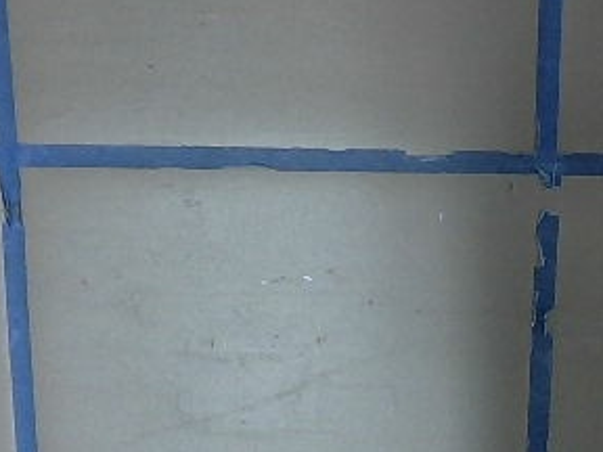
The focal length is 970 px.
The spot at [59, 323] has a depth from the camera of 458mm.
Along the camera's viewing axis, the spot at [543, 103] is 410mm out.
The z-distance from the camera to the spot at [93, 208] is 446mm.
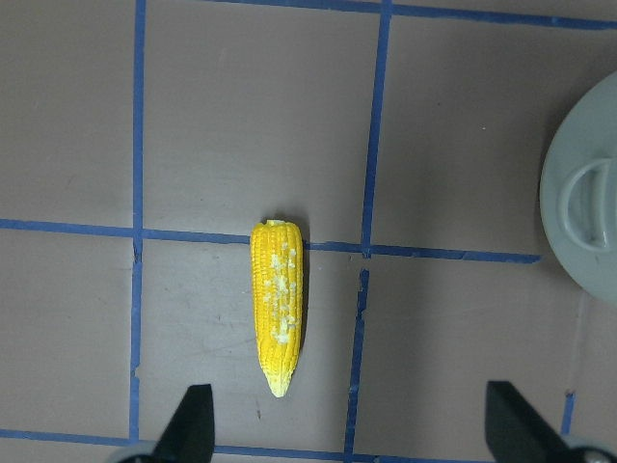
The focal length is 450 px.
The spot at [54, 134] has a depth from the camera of 449mm.
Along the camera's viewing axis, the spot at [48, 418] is 493mm out.
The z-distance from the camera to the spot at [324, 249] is 466mm.
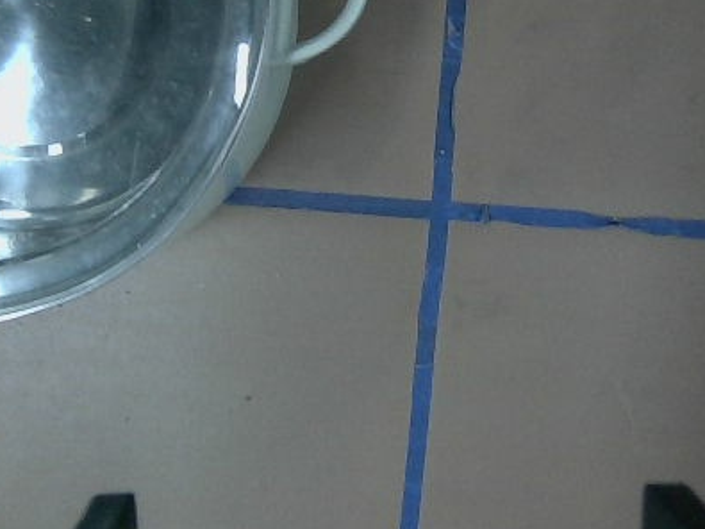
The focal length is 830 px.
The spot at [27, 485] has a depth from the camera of 458mm.
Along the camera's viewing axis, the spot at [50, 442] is 453mm out.
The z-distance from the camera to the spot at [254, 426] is 454mm.
